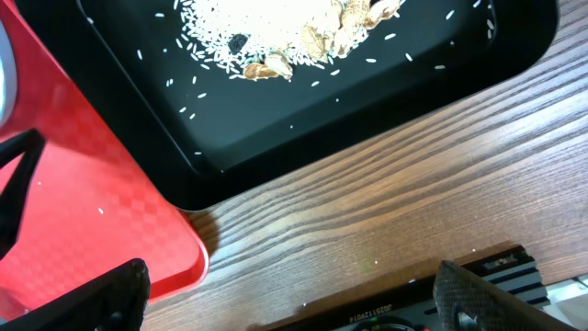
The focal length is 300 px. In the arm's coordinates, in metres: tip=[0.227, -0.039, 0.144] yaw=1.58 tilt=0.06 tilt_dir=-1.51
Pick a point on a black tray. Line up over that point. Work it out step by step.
Black tray: pixel (270, 124)
Spot straight below the gripper: (304, 128)
Gap right in the picture ≈ -0.027 m
Gap up in the picture ≈ 0.002 m
Picture right, in the arm's axes = (cos(yaw), sin(yaw)) = (cos(1.58), sin(1.58)) = (-0.009, 1.000)
Picture up, in the arm's axes = (-sin(yaw), cos(yaw)) = (-1.000, -0.009)
Move = gap right × picture right + gap up × picture up = -0.027 × (-0.009, 1.000) + 0.002 × (-1.000, -0.009) = (-0.002, -0.027) m
New position = tip + move = (0.227, -0.039) + (-0.002, -0.027) = (0.225, -0.066) m
Distance to move = √((-0.002)² + (-0.027)²) = 0.027 m
Lined up before the move (within 0.02 m)? 0.027 ≥ 0.02, so no
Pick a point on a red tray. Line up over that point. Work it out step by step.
Red tray: pixel (101, 221)
Spot straight below the gripper: (304, 128)
Gap right in the picture ≈ -0.199 m
Gap up in the picture ≈ -0.101 m
Picture right, in the arm's axes = (cos(yaw), sin(yaw)) = (cos(1.58), sin(1.58)) = (-0.009, 1.000)
Picture up, in the arm's axes = (-sin(yaw), cos(yaw)) = (-1.000, -0.009)
Move = gap right × picture right + gap up × picture up = -0.199 × (-0.009, 1.000) + (-0.101) × (-1.000, -0.009) = (0.103, -0.198) m
New position = tip + move = (0.227, -0.039) + (0.103, -0.198) = (0.330, -0.237) m
Distance to move = √(0.103² + (-0.198)²) = 0.223 m
Lined up before the move (within 0.02 m)? 0.223 ≥ 0.02, so no
